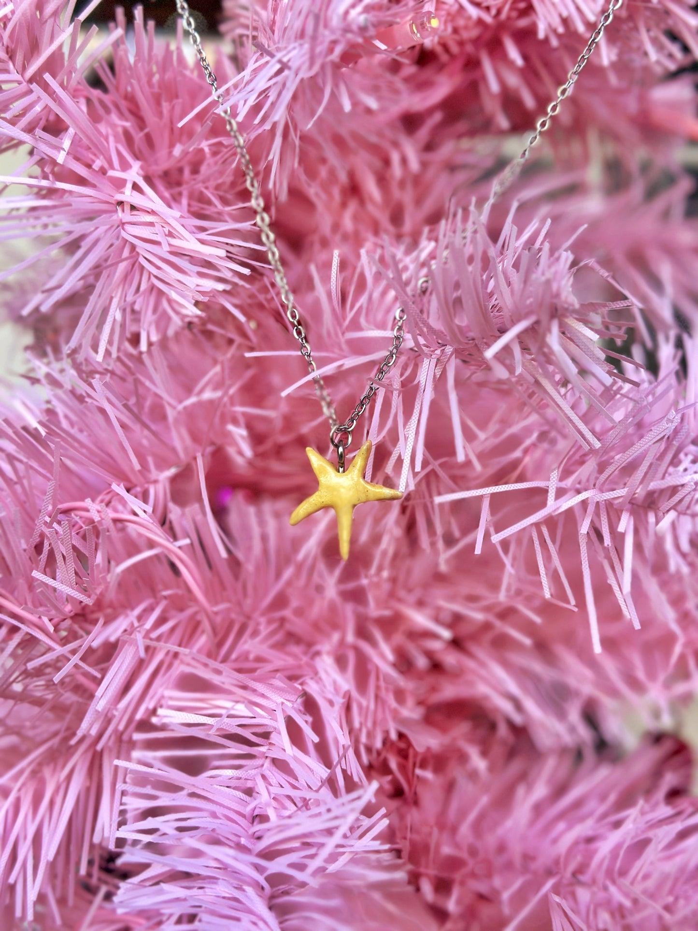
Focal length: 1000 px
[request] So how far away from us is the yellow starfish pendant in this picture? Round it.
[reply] approx. 7 in
